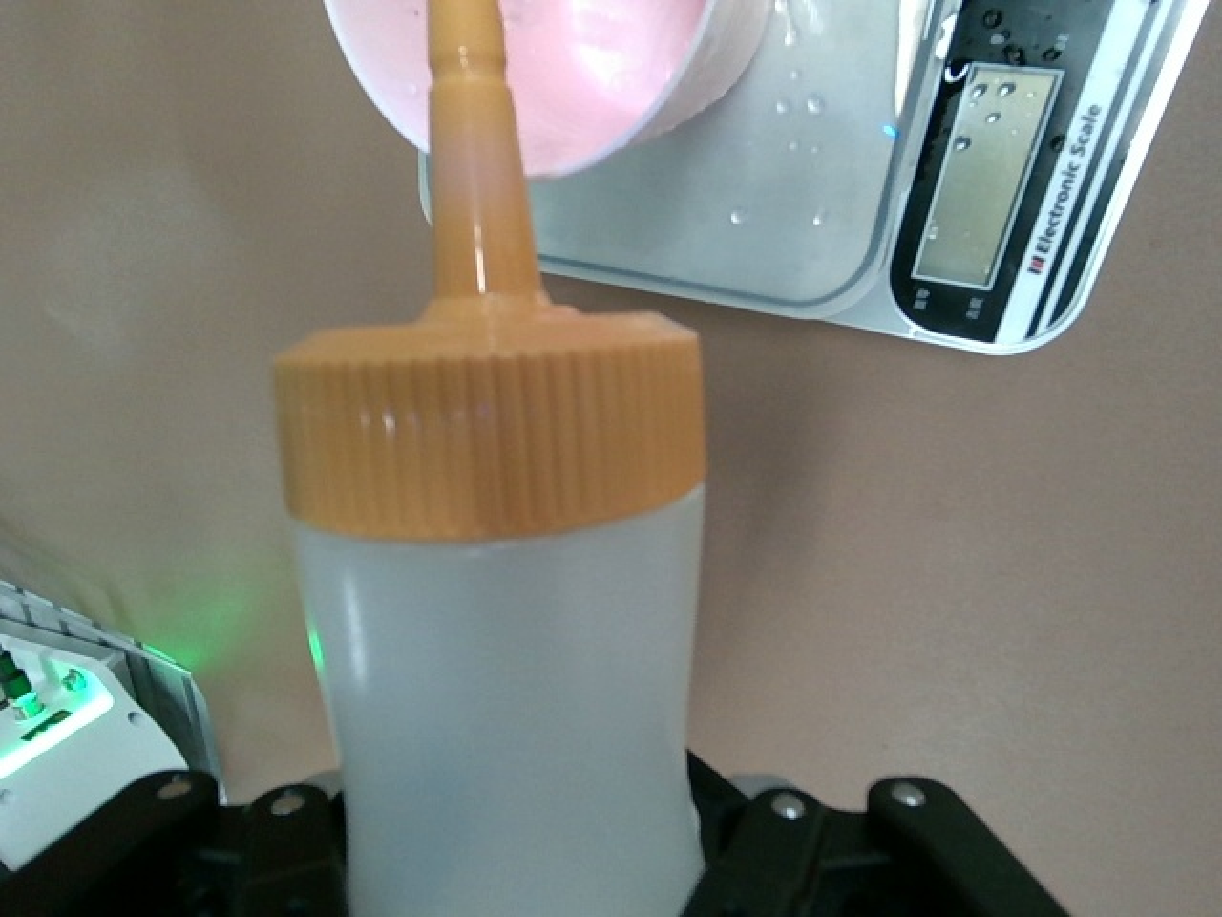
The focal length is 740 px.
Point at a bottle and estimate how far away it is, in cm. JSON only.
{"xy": [493, 457], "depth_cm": 6.9}
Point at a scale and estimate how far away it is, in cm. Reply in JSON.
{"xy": [913, 170], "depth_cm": 19.7}
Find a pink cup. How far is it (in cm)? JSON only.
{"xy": [604, 71], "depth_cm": 18.3}
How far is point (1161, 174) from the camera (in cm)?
19.6
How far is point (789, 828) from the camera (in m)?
0.105
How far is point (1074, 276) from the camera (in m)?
0.194
